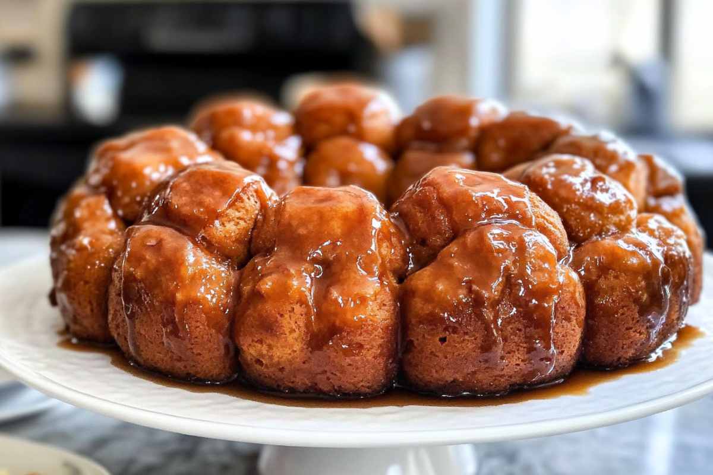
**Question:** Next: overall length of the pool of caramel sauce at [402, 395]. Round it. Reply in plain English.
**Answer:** Based on the photo, the length of the pool of caramel sauce at [402, 395] is estimated at 24 cm.

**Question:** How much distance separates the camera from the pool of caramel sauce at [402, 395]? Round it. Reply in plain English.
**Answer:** The pool of caramel sauce at [402, 395] lies at roughly 46 cm from the camera.

